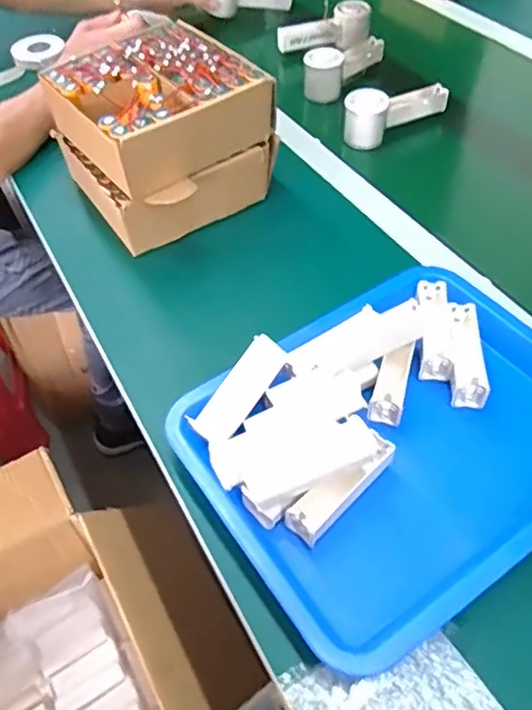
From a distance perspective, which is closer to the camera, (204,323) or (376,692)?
(376,692)

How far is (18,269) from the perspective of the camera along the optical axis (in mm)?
981

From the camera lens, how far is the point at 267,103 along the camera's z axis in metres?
0.66

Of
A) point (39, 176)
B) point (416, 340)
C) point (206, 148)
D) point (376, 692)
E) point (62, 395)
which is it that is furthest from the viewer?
point (62, 395)

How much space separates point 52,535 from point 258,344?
1.625 feet

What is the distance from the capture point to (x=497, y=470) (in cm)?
51.2

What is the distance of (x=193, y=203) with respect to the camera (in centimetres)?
68.4

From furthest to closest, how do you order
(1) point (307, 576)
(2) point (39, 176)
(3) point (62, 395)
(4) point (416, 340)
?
(3) point (62, 395) → (2) point (39, 176) → (4) point (416, 340) → (1) point (307, 576)

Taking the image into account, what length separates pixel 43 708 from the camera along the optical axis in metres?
0.84

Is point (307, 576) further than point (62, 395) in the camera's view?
No

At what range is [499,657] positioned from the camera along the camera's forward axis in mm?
436

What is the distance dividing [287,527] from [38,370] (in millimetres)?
948

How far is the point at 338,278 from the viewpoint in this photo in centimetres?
68.0

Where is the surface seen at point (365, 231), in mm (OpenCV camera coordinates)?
(114, -143, 696)

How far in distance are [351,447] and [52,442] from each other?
3.519ft

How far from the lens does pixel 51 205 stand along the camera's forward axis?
763 mm

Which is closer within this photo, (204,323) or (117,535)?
(204,323)

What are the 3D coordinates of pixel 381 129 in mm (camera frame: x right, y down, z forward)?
(156, -307, 818)

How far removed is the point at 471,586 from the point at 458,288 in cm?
29.6

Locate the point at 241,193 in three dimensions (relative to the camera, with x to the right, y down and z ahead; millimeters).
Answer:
(-30, -196, 728)

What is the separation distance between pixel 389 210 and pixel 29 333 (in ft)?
2.59

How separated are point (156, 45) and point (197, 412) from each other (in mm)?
445

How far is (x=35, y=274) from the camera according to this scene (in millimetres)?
990
